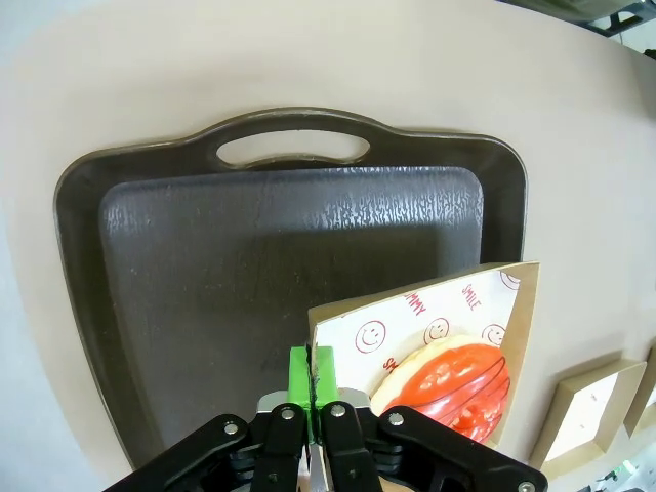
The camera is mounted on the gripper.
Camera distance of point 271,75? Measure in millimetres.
~203 mm.
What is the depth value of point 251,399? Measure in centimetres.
~25.4 cm.
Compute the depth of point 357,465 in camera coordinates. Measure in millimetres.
~74 mm.
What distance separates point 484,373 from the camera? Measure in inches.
~6.4 in.
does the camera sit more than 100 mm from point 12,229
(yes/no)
Yes.
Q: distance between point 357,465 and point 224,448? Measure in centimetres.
~3.4 cm.
